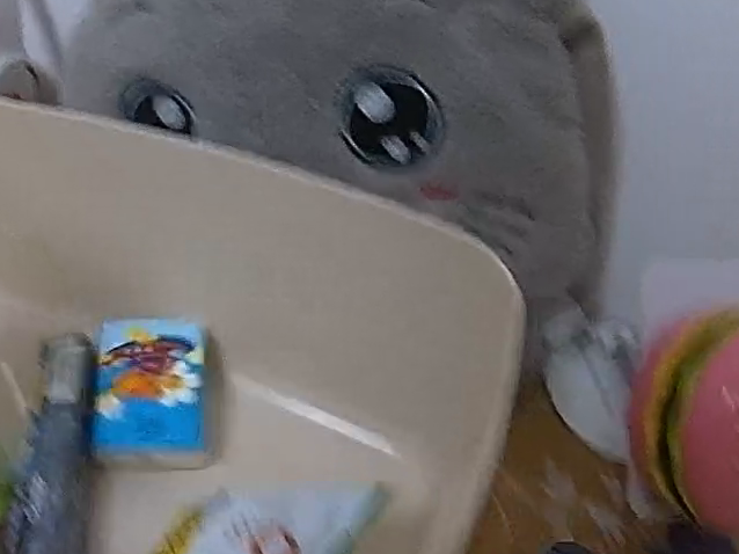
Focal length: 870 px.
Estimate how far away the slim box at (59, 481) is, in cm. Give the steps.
Physical size: about 3.1 cm
Opposite edges: (18, 476), (94, 486)
Size in pixels = sqrt((94 - 18)^2 + (486 - 476)^2) = 77 px
Distance from the camera = focal length * physical size / size in pixels = 870 * 3.1 / 77 = 35.0 cm
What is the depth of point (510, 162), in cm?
34.8
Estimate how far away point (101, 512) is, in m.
0.35
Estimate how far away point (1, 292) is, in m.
0.43
